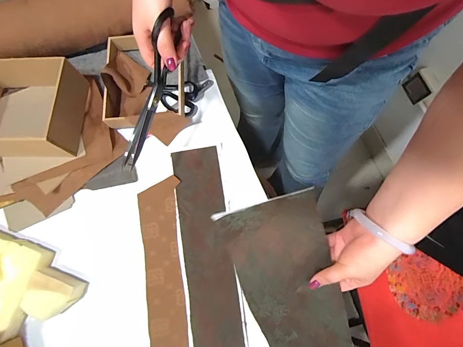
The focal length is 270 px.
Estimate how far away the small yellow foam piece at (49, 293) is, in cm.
51.5
